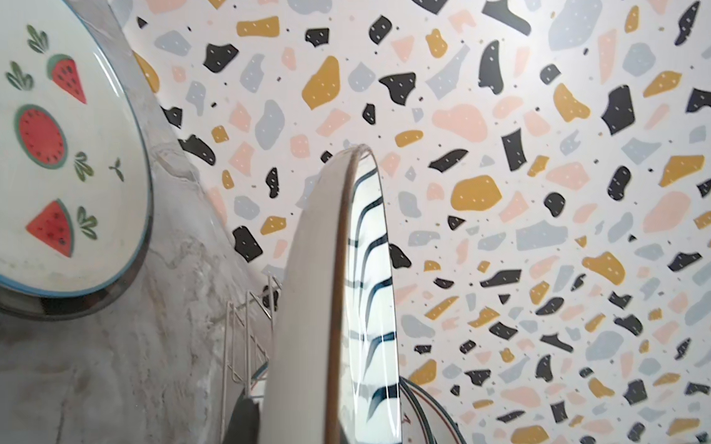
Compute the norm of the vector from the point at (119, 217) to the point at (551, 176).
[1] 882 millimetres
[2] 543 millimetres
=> [2] 543 millimetres
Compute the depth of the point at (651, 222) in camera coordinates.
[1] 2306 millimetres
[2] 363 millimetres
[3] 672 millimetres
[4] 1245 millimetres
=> [3] 672 millimetres
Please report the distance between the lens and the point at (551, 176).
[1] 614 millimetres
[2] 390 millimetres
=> [1] 614 millimetres
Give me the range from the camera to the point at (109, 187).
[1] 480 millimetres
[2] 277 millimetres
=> [2] 277 millimetres
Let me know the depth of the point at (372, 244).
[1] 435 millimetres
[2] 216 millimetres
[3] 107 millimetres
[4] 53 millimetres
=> [2] 216 millimetres
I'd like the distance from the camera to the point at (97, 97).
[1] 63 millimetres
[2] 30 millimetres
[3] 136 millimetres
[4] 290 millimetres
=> [4] 290 millimetres
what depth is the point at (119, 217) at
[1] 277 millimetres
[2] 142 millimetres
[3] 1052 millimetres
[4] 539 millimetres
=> [1] 277 millimetres
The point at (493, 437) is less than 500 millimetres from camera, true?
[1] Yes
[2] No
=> [2] No
